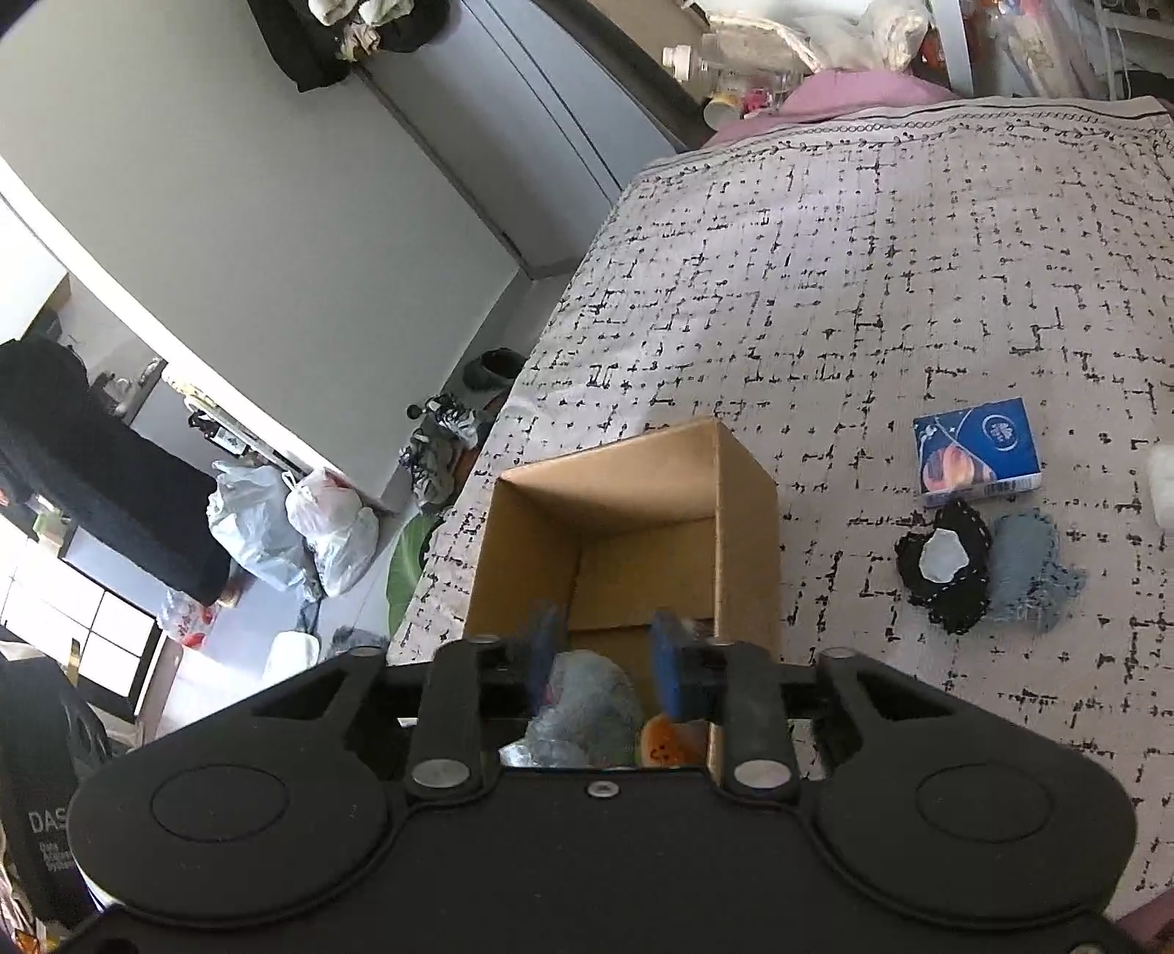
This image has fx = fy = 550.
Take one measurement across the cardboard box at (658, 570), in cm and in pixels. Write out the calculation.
True size: about 18.2 cm
Edge pixels: (465, 623), (778, 538)
Apparent size = sqrt((778 - 465)^2 + (623 - 538)^2) = 324 px
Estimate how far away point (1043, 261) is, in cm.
28.3
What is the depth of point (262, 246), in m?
1.053
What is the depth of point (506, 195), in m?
1.488
